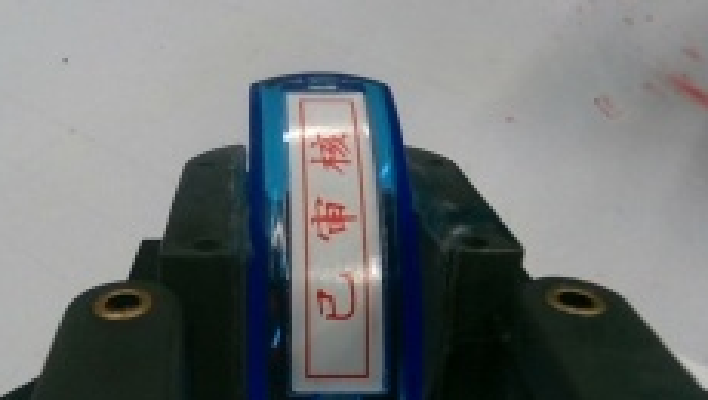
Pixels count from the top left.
Query: With the spot at (136, 392) as zero, what's the depth of the spot at (454, 364)? A rough figure will do.
Result: About 28 millimeters
Query: Estimate how far from the lens the spot at (213, 293) is. A rough figure will do.
Result: About 81 millimeters
Query: The spot at (66, 127) and the spot at (672, 50): which of them is farther from the lens?
Result: The spot at (672, 50)
Query: Need the farther of the spot at (601, 324) and the spot at (35, 136) from the camera.
Result: The spot at (35, 136)
